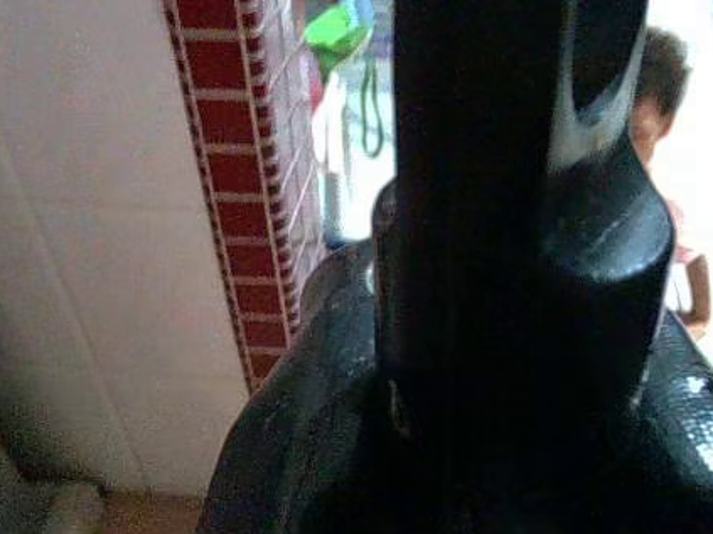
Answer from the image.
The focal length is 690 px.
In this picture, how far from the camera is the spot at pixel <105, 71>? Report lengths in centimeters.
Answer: 62.0 centimeters, roughly.
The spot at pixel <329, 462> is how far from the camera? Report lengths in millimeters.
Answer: I'd say 59 millimeters.
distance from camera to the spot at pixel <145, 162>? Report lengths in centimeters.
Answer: The camera is 67.5 centimeters from the spot at pixel <145, 162>.
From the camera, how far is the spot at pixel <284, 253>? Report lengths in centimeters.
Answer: It's 71.1 centimeters away.
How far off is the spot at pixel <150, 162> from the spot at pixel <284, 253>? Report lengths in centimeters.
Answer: Estimated: 15.3 centimeters.
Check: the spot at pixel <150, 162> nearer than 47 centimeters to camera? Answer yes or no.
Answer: No
